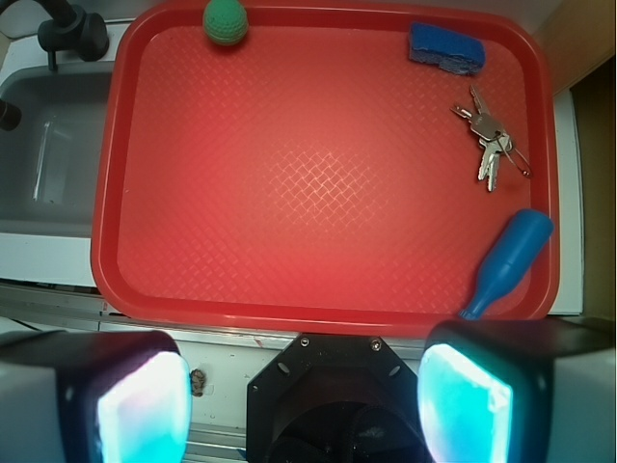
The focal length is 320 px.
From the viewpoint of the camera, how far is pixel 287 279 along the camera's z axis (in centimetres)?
29.5

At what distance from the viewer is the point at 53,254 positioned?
320 millimetres

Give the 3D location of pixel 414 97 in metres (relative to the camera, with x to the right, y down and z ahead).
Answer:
(0.121, -0.139, 0.312)

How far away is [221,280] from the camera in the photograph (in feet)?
0.971

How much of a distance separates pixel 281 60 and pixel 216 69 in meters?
0.066

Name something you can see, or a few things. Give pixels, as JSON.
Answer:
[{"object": "silver keys", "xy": [488, 143]}, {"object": "red tray", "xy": [317, 310]}]

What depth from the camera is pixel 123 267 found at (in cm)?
29.8

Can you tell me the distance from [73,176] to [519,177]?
0.461 meters

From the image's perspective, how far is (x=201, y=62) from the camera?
1.039 ft

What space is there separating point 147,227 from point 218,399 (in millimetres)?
177

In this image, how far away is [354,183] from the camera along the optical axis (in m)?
0.304

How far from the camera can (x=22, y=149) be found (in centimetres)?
33.3

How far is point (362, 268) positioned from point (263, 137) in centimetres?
15.8

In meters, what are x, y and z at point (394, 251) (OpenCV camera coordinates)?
(0.095, 0.014, 0.297)

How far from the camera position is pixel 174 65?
12.45 inches
